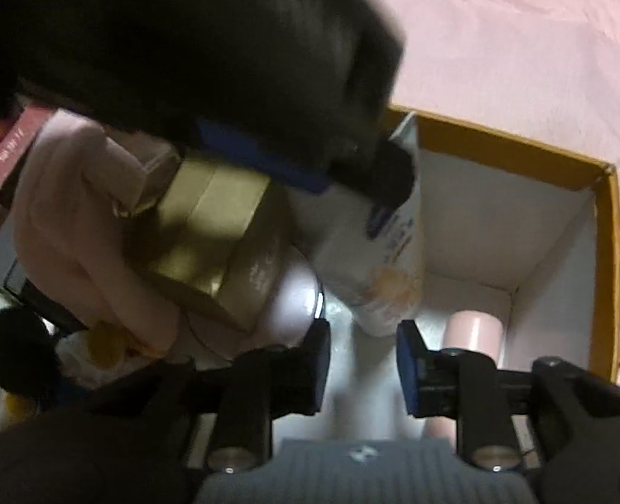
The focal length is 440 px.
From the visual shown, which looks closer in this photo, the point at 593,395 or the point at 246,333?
the point at 593,395

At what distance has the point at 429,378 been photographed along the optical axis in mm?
93

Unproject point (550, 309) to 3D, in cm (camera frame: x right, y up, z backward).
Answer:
(9.4, -2.4, -16.0)

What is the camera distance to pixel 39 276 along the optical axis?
149 millimetres

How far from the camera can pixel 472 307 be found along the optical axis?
215 mm

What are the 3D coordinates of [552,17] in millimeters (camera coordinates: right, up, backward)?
(208, 205, -315)

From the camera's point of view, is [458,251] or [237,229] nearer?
[237,229]

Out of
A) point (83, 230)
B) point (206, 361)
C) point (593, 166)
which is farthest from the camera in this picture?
point (206, 361)

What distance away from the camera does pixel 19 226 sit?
0.438ft

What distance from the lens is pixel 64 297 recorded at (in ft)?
0.532

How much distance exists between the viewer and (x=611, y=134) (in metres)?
0.199

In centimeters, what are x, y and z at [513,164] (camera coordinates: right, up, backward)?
(6.8, 2.9, -13.8)

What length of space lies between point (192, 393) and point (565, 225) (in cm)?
14.5

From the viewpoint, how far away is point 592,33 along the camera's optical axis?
27.2 cm

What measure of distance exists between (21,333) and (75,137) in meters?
0.093

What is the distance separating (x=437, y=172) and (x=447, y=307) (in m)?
0.086

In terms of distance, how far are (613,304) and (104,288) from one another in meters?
0.175

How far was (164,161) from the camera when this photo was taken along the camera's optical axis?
0.179 m

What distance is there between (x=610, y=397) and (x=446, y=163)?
0.102 meters

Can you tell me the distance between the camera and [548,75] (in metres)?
0.228

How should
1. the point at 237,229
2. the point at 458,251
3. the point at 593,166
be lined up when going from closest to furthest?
the point at 593,166 < the point at 237,229 < the point at 458,251

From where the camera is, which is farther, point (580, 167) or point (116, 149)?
point (116, 149)

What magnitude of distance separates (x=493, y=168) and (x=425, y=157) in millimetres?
24
